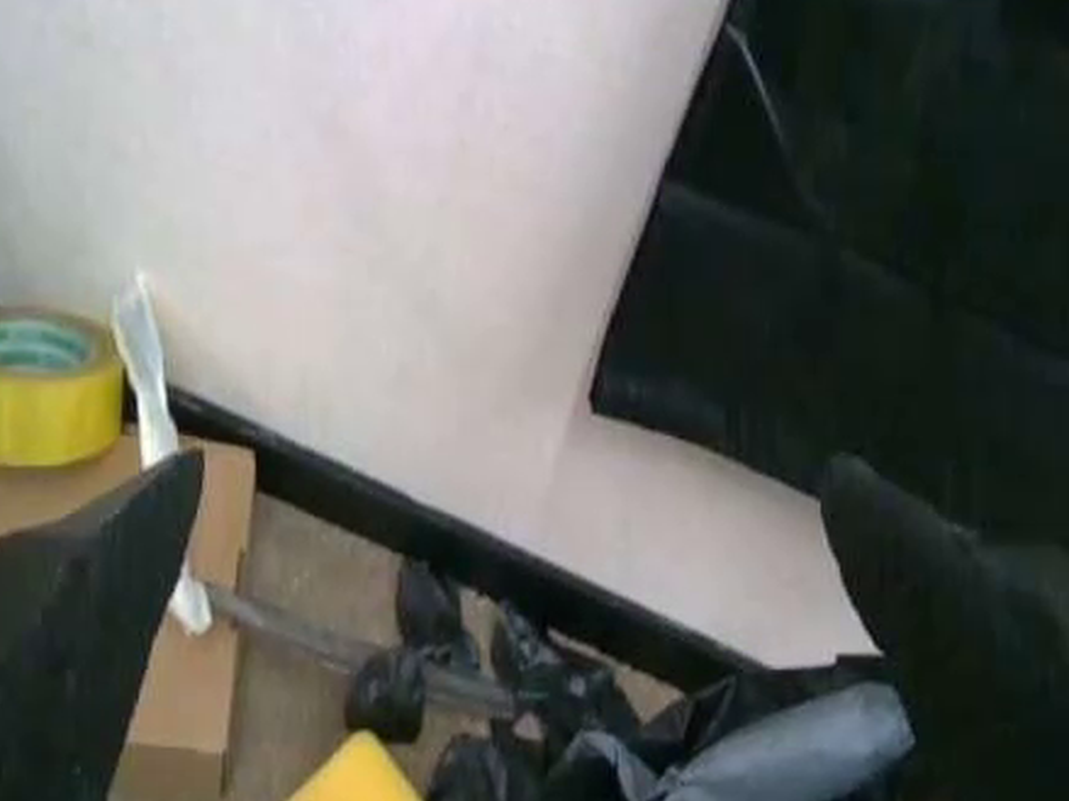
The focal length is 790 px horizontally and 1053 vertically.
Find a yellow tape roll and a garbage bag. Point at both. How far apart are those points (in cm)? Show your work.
Yellow tape roll: at (25, 378), depth ≈ 51.1 cm
Garbage bag: at (933, 242), depth ≈ 40.0 cm
Difference across the image ≈ 52.3 cm
Depth difference = 51.1 - 40.0 = 11.1 cm
Distance = √(difference across the image² + depth difference²) = √(52.3² + 11.1²) = 53.5 cm
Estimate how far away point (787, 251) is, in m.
0.421
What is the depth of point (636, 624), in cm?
64.5
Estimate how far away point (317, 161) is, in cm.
49.5
